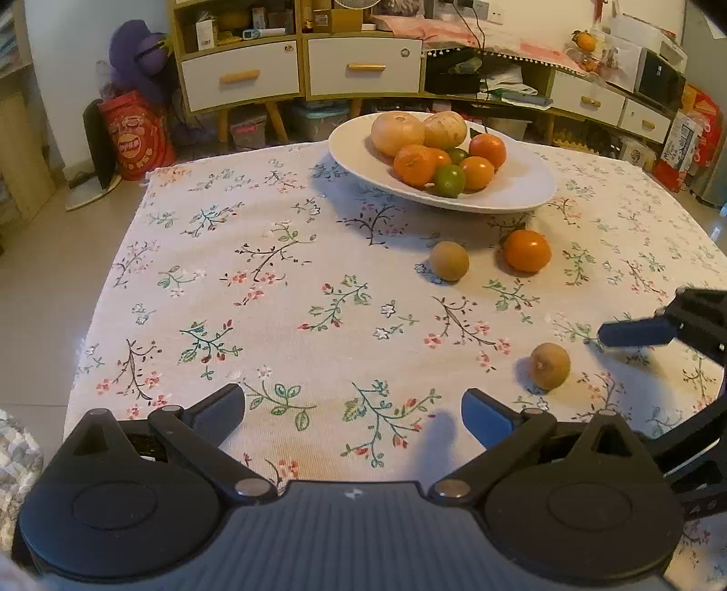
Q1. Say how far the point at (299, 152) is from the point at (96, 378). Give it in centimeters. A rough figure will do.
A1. 30 cm

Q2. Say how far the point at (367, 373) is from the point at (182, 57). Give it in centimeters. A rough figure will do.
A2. 111 cm

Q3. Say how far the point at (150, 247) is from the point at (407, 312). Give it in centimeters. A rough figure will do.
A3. 21 cm

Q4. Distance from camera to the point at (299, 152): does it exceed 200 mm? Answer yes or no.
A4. yes

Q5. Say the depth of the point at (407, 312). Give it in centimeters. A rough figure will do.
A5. 21 cm

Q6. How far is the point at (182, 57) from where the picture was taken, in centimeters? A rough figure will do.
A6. 72 cm

